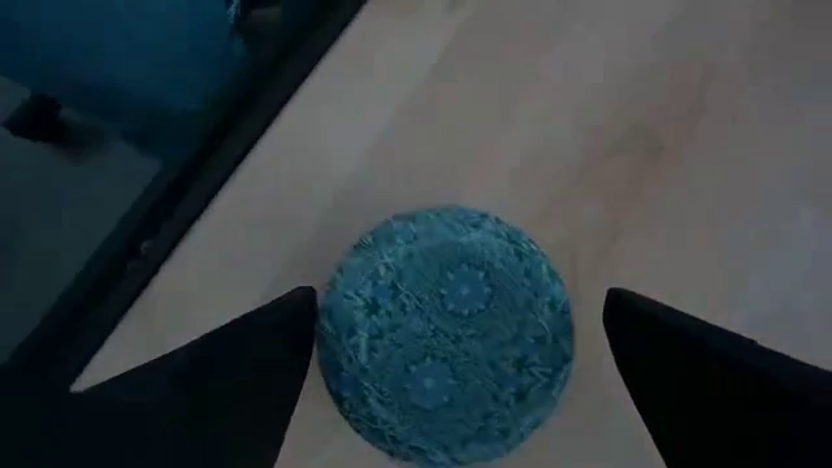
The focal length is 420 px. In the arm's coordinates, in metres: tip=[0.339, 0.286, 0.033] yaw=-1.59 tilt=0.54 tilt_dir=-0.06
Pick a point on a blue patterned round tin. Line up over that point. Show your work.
Blue patterned round tin: pixel (442, 330)
Going straight down, the gripper lands at: (459, 308)
Gap right in the picture: about -0.006 m
Gap up in the picture: about -0.005 m
Picture right, in the arm's axes = (cos(yaw), sin(yaw)) = (cos(-1.59), sin(-1.59)) = (-0.019, -1.000)
Picture up, in the arm's axes = (-sin(yaw), cos(yaw)) = (1.000, -0.019)
Move = gap right * picture right + gap up * picture up = -0.006 * (-0.019, -1.000) + (-0.005) * (1.000, -0.019) = (-0.005, 0.006) m
Target = tip + move = (0.339, 0.286) + (-0.005, 0.006) = (0.334, 0.292) m
Length of the move = sqrt((-0.005)^2 + 0.006^2) = 0.008 m
Lined up to begin with (within 0.02 m)? 0.008 < 0.02, so yes
